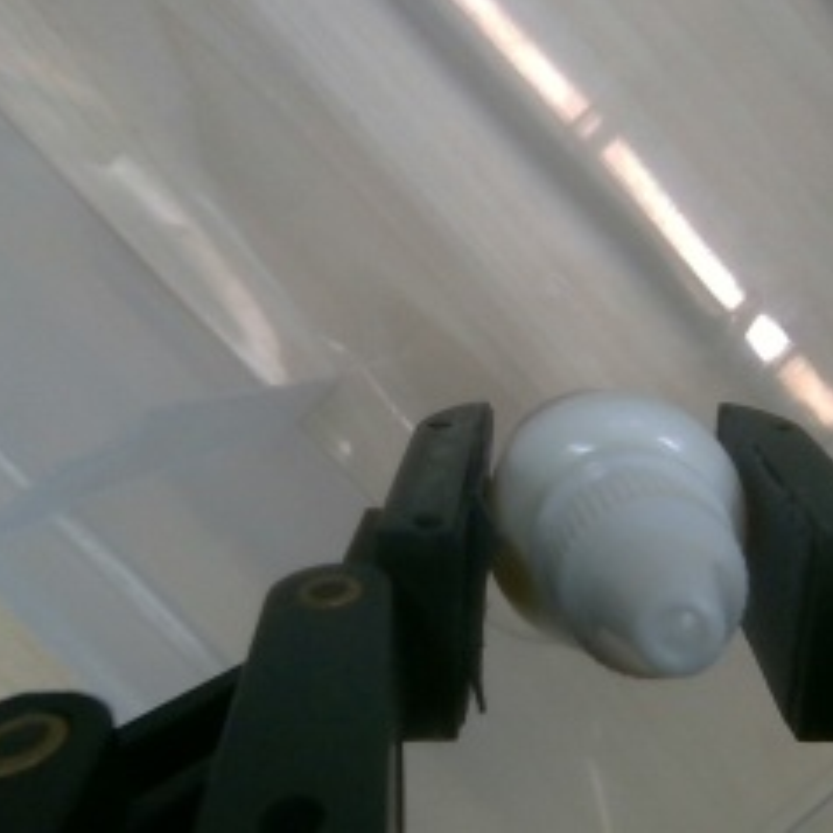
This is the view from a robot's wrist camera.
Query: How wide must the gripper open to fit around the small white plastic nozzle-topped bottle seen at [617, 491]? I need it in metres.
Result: The small white plastic nozzle-topped bottle seen at [617, 491]: about 0.027 metres.
